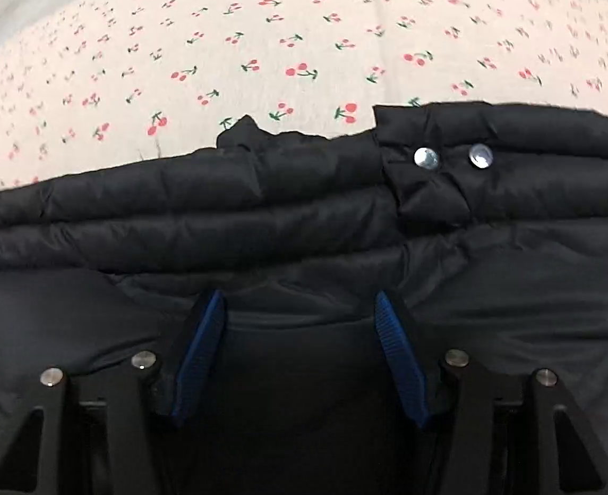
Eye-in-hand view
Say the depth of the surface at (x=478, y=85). 15.4 centimeters or so.
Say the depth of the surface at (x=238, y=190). 11.7 centimeters or so.
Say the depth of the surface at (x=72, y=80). 19.0 centimeters or so.
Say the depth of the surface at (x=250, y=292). 12.0 centimeters or so.
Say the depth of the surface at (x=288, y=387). 10.7 centimeters or so.
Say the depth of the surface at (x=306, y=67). 16.7 centimeters or so.
